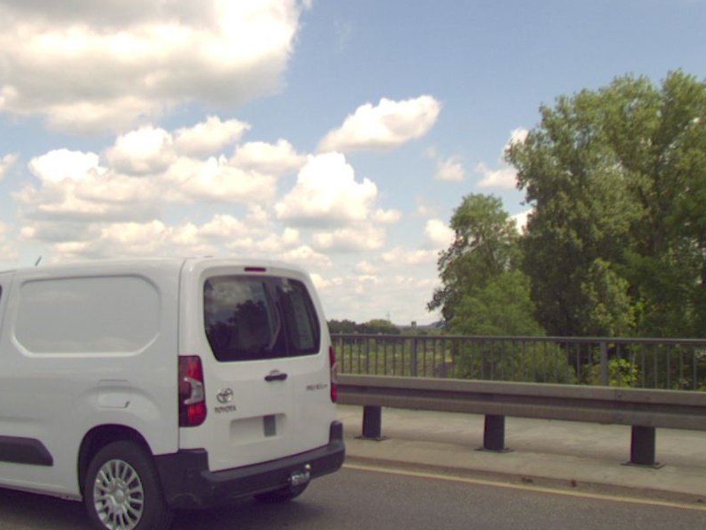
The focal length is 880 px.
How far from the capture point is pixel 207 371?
193 inches

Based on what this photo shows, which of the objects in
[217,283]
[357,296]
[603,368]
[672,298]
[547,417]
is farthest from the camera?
[672,298]

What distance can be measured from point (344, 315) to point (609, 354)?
6799 mm

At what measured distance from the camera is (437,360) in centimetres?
535

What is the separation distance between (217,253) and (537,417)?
13.2 feet

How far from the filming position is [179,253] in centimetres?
537

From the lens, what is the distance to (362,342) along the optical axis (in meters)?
4.66

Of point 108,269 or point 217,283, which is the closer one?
point 217,283

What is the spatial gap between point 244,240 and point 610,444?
228 inches

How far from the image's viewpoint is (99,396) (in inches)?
209

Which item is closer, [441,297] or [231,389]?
[231,389]

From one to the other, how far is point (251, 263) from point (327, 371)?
811mm

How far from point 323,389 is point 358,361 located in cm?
23

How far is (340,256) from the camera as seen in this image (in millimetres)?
4743

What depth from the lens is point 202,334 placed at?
16.4ft

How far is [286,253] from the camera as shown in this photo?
4824 mm

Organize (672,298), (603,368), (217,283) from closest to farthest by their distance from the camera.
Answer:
(217,283), (603,368), (672,298)

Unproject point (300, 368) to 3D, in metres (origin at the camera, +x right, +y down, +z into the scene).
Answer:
(-0.28, 0.53, 4.59)

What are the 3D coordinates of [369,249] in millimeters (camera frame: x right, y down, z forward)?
(76, -83, 4991)

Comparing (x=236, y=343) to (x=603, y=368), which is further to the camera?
(x=603, y=368)

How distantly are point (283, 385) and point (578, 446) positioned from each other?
16.7 ft

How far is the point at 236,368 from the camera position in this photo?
479cm

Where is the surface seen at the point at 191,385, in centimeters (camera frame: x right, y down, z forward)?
(-93, 67, 493)
